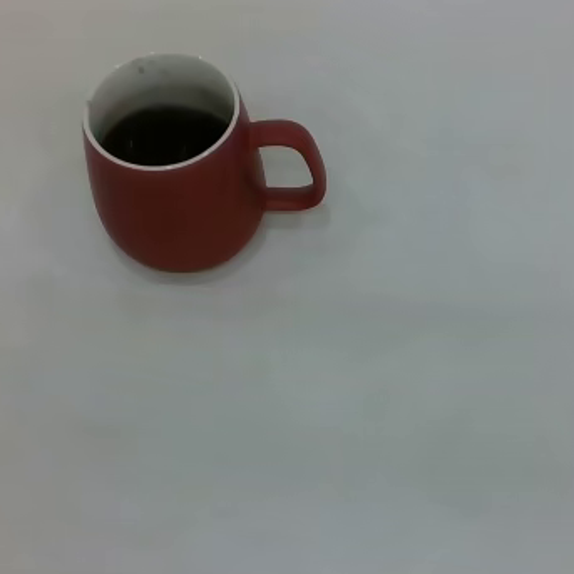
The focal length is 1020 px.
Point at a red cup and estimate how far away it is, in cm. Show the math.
Position in the image: (178, 199)
Opposite edges: (132, 60), (246, 243)
Apparent span = √((246 − 132)² + (243 − 60)²) = 216 px
True span ≈ 11.1 cm
Depth = focal length × true span / apparent span = 1020 × 11.1 / 216 = 52.4 cm
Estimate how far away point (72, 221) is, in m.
0.586
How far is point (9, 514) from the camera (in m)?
0.498
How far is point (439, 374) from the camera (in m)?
0.535
